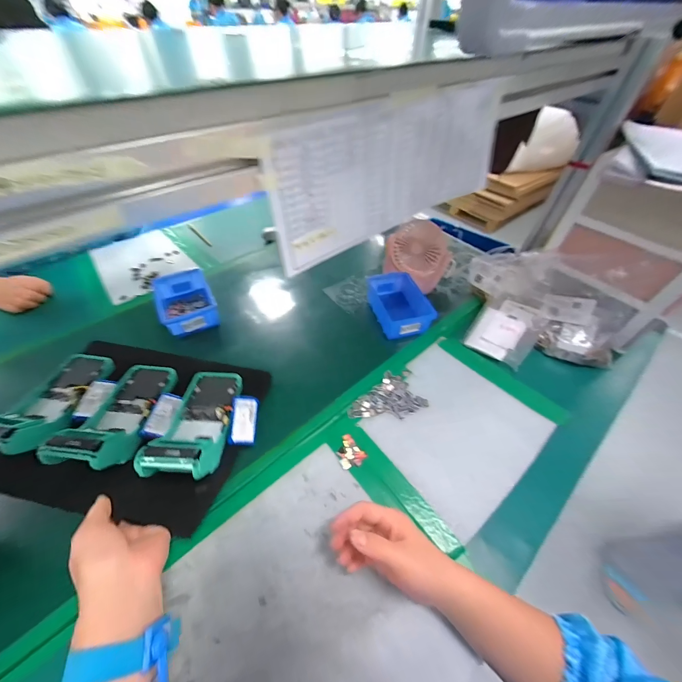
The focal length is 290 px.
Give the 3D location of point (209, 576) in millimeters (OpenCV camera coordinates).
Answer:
(-150, 270, 332)

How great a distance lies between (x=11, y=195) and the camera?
130 mm

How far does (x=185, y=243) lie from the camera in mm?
803

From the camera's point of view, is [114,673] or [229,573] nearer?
[114,673]

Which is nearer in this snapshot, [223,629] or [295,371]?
[223,629]

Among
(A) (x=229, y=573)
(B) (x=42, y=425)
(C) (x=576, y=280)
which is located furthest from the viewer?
(C) (x=576, y=280)

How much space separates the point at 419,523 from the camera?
14.89 inches

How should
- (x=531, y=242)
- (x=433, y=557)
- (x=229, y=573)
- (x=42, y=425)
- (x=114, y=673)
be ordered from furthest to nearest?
(x=531, y=242)
(x=42, y=425)
(x=229, y=573)
(x=433, y=557)
(x=114, y=673)

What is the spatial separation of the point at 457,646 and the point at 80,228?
18.69 inches

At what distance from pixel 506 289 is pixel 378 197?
1.480 feet

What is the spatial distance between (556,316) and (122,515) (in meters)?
0.763

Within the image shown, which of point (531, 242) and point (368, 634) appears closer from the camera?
point (368, 634)

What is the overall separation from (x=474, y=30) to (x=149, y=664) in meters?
0.473

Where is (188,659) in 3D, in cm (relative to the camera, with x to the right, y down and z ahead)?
(-15.4, 32.2, 29.3)

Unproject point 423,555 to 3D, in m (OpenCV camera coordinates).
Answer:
(0.085, 0.220, 0.297)

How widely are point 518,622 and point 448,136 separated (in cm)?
48.4

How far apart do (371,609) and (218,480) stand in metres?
0.234

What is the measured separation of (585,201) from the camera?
1.624 ft

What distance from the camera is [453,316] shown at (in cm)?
60.8

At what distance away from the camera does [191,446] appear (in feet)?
1.124

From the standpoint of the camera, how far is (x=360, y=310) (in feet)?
2.026

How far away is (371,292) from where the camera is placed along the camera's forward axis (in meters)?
0.593

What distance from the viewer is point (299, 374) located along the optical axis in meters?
0.642
